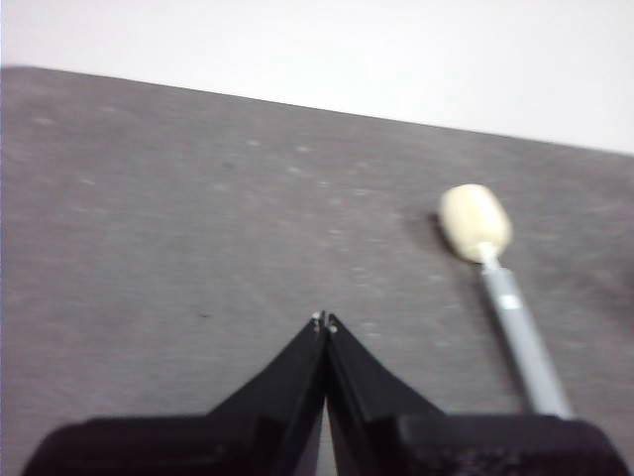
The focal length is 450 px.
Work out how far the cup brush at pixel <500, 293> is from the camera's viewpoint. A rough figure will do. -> 36 cm
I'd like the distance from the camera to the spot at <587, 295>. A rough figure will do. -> 42 cm
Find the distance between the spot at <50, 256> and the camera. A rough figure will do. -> 32 cm
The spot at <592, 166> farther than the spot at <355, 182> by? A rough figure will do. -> 24 cm
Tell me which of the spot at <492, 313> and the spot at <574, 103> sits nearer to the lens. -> the spot at <492, 313>
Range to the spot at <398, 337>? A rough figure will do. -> 32 cm
